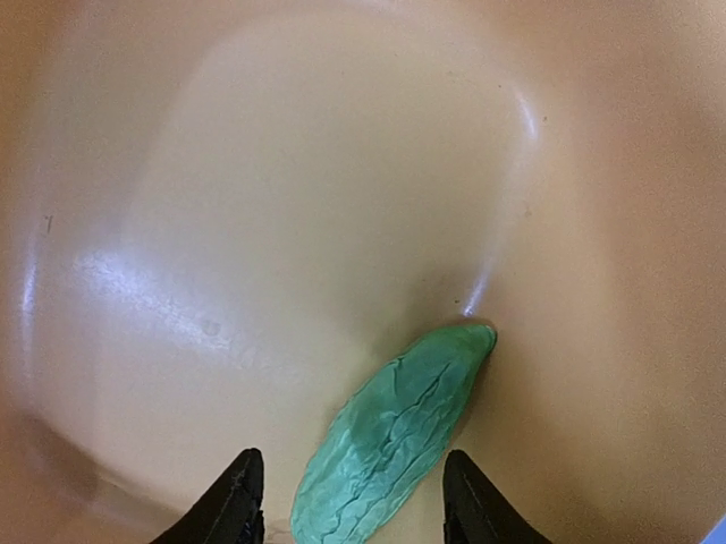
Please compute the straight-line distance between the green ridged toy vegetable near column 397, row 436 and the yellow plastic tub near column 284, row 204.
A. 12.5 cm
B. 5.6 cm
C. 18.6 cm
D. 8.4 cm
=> D. 8.4 cm
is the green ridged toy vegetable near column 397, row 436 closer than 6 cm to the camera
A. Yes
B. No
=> B. No
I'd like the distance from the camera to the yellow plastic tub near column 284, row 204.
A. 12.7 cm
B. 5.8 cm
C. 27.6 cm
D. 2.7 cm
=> A. 12.7 cm
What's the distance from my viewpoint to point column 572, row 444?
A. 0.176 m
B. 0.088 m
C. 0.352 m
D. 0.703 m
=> B. 0.088 m
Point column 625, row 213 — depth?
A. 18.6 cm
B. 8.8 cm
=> B. 8.8 cm
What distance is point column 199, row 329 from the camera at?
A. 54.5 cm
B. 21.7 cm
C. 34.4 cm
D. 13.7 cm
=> D. 13.7 cm
